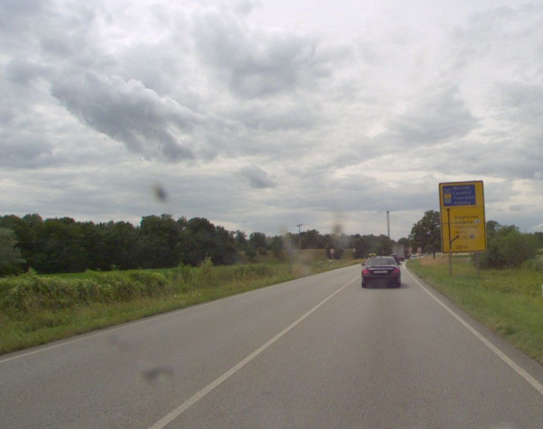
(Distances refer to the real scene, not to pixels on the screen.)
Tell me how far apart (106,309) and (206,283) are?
504 inches

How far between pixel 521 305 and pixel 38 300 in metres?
15.1

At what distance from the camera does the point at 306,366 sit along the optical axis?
22.1 ft

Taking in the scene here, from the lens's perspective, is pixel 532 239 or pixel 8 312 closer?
pixel 8 312

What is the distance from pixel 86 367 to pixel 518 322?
7756mm

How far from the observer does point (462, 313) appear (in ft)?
37.1

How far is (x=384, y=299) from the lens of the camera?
1583 cm

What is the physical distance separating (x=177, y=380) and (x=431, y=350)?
146 inches

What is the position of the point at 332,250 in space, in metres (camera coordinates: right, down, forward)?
(8.98, 5.03, 66.97)

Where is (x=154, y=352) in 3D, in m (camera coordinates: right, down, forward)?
(-1.84, 2.26, 8.34)

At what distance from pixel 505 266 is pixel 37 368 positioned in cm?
3527

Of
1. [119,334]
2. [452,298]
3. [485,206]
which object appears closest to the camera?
[119,334]

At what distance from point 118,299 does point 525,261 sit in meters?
27.9

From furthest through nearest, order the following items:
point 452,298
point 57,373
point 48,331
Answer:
point 452,298
point 48,331
point 57,373

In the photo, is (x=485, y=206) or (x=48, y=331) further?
(x=485, y=206)

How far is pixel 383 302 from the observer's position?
1502 cm

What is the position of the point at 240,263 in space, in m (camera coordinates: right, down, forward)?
(-2.03, 3.85, 38.81)

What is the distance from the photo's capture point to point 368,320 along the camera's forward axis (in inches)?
426

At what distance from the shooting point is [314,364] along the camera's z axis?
22.0ft

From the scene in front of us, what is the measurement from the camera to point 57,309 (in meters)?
17.3

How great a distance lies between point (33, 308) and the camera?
1421 cm

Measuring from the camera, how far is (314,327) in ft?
33.3
